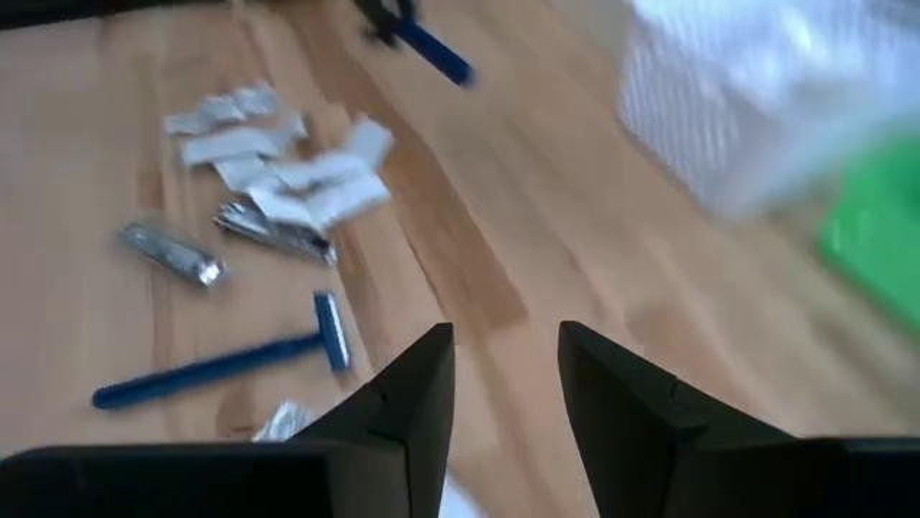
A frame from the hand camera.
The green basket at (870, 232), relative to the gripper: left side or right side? right
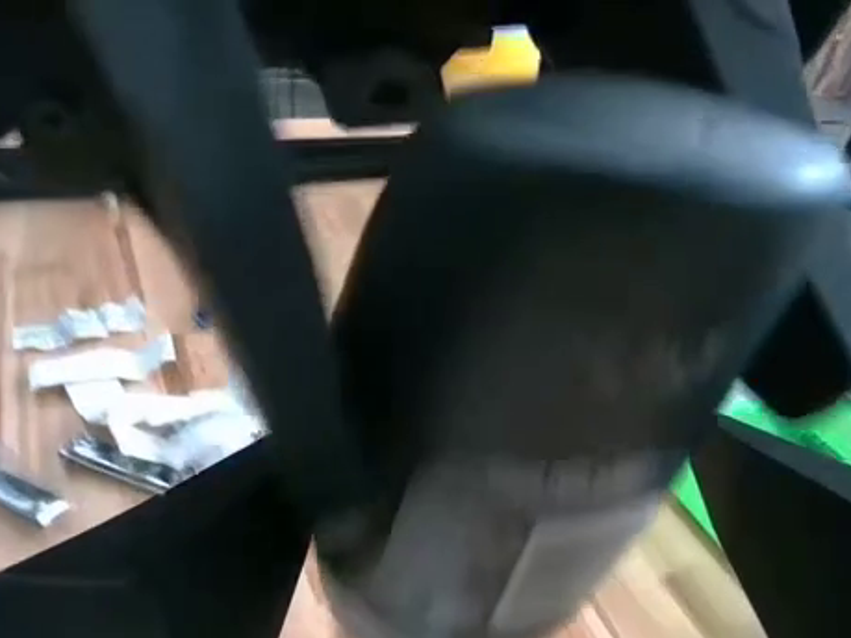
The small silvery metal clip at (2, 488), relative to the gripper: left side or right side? left
